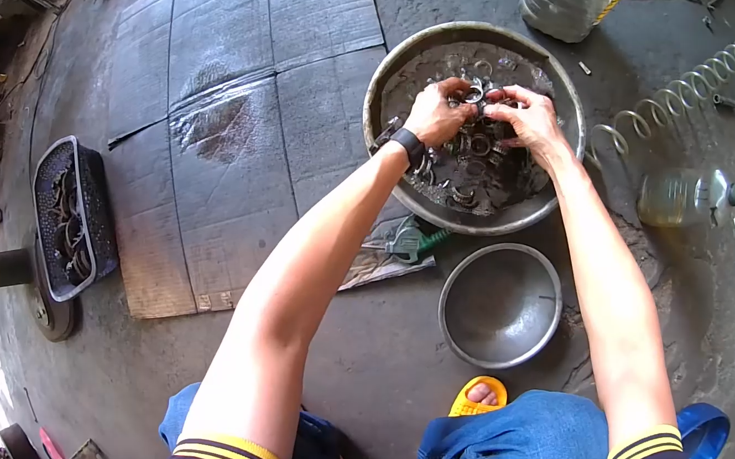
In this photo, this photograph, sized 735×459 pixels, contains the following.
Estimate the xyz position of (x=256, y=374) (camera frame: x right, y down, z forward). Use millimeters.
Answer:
(-76, 98, 205)

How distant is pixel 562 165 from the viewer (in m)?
0.330

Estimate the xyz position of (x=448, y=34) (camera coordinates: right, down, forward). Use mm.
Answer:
(118, -295, 442)

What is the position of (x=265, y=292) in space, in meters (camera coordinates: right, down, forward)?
(-0.078, 0.048, 0.246)

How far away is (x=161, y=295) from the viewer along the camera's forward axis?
58.5 centimetres

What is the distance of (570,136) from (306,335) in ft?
1.518

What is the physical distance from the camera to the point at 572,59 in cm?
47.5

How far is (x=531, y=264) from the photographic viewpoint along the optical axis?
1.614 ft

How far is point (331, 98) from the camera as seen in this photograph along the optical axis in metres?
0.532

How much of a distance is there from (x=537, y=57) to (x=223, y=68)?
0.560m

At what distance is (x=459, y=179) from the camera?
0.479 m

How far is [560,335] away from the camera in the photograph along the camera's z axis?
19.61 inches

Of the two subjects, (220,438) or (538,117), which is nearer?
(220,438)

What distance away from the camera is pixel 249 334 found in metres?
0.227

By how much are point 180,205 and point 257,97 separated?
0.250 m

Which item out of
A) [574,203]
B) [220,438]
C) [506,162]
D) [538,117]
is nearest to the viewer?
[220,438]

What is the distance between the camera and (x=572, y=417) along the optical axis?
0.658 ft

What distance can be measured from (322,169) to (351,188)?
23.6 centimetres

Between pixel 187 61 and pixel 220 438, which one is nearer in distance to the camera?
pixel 220 438

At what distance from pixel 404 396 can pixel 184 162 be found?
0.584 m

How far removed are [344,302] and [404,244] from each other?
0.144 m

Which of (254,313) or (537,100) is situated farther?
(537,100)

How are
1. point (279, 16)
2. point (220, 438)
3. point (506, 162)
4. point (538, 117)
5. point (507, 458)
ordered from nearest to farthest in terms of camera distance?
1. point (220, 438)
2. point (507, 458)
3. point (538, 117)
4. point (506, 162)
5. point (279, 16)
